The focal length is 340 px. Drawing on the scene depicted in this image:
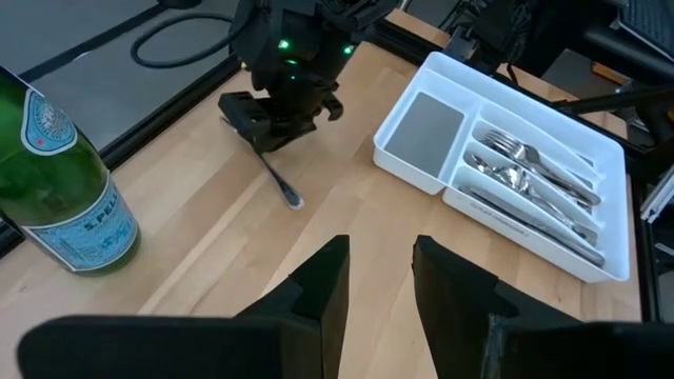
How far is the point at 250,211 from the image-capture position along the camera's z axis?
1.427ft

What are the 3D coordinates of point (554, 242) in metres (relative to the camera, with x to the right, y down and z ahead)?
(0.288, 0.067, 0.455)

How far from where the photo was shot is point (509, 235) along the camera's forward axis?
1.596ft

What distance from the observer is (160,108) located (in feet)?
1.545

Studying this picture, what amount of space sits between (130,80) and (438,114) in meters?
1.620

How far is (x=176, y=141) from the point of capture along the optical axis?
46.7cm

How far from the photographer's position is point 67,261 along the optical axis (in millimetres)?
303

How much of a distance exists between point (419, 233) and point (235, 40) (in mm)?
328

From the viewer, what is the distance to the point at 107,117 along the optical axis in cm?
147.0

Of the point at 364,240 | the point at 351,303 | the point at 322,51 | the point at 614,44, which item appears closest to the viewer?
the point at 322,51

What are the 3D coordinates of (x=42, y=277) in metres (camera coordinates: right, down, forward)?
(-0.302, 0.086, 0.342)

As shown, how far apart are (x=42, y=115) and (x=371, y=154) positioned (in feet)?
1.309

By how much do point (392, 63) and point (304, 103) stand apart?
36.1cm

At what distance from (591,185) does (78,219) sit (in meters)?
0.727

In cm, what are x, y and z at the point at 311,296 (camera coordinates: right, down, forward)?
(-0.6, 2.0, 6.6)

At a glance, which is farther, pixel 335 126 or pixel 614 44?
pixel 614 44

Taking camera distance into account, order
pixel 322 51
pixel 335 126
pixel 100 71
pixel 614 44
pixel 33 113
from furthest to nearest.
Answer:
1. pixel 100 71
2. pixel 614 44
3. pixel 335 126
4. pixel 322 51
5. pixel 33 113

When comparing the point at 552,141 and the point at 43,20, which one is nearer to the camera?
the point at 552,141

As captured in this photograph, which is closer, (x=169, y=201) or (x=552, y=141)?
(x=169, y=201)

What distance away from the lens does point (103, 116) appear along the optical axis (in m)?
1.477

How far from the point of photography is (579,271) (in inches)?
18.48

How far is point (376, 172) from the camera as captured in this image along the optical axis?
0.515 metres

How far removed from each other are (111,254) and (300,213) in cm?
21.2
